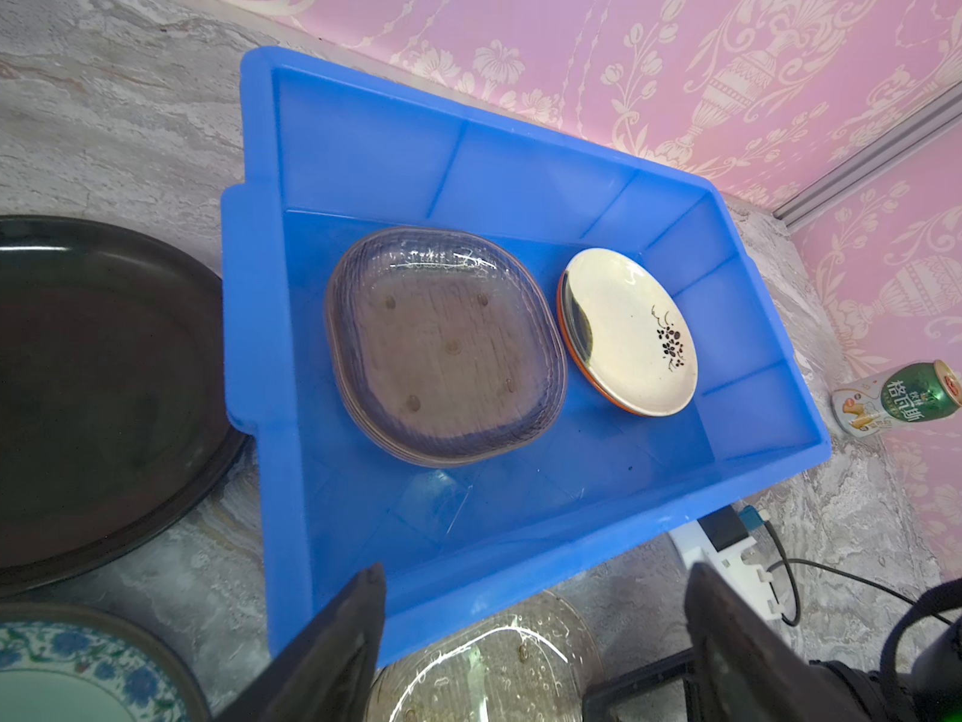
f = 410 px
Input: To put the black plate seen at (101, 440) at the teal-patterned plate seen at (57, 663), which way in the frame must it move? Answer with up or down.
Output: Down
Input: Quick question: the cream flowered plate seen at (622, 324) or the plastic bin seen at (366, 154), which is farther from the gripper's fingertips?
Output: The cream flowered plate
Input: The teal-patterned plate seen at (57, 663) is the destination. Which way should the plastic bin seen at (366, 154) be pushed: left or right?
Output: Left
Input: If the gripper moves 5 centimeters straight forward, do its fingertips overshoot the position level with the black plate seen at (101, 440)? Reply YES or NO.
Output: NO
